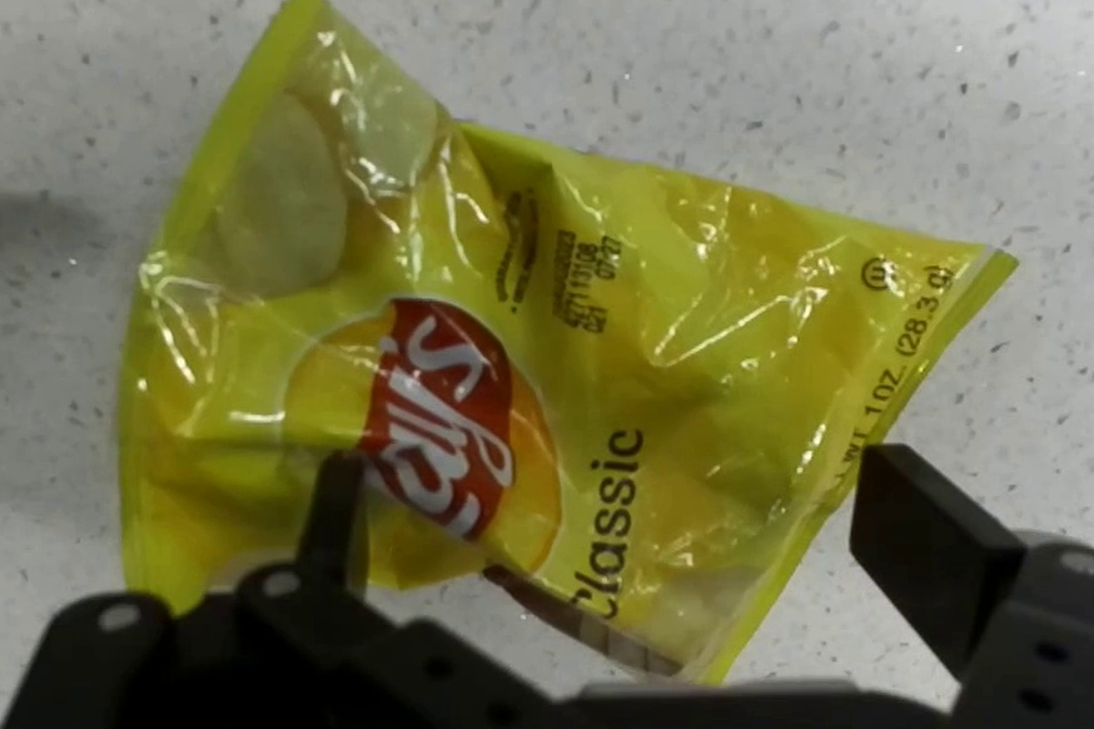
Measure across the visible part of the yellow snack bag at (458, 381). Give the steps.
Physical size ≈ 14.7 cm
Endpoints: (144, 263), (823, 520)
Apparent size = √((823 - 144)² + (520 - 263)²) = 726 px
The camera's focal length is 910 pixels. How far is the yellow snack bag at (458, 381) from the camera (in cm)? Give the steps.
Depth = focal length · physical size / apparent size = 910 · 14.7 / 726 = 18.4 cm
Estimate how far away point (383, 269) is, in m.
0.17
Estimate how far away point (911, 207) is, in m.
0.19
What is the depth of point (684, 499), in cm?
18.0
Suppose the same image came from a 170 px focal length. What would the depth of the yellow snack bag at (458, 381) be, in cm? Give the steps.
Depth = focal length · physical size / apparent size = 170 · 14.7 / 726 = 3.4 cm
